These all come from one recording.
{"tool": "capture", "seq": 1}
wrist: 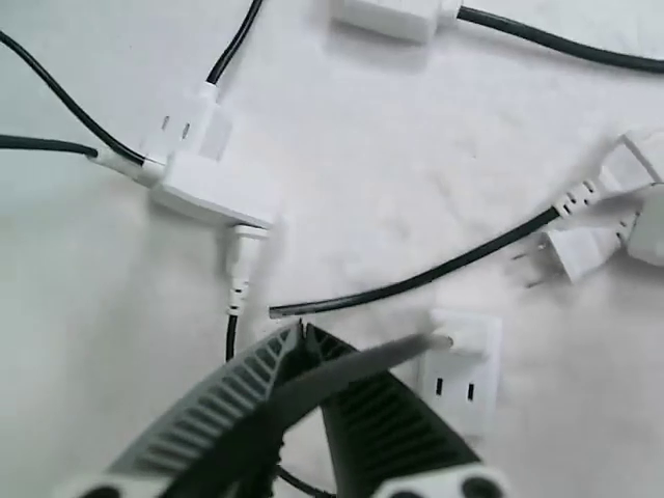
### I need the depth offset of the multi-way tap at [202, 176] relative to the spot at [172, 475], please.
About 4.2 inches further away.

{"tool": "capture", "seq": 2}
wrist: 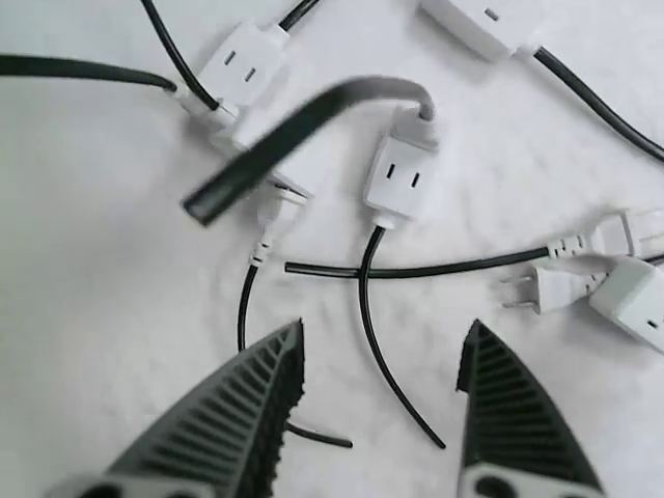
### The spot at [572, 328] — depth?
Roughly 9.3 inches.

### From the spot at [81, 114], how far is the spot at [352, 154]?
It's about 5.5 inches.

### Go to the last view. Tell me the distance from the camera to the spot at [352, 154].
It's 9.2 inches away.

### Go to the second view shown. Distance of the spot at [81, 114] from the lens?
Maybe 9.5 inches.

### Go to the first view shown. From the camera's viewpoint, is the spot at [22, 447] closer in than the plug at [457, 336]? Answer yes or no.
No

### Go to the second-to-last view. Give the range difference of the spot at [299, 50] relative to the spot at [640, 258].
Something like 2.0 inches.

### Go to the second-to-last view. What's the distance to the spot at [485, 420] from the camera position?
Its depth is about 7.8 inches.

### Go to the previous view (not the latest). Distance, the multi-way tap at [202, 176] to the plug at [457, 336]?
Roughly 4.9 inches.

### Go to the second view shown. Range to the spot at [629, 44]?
8.6 inches.

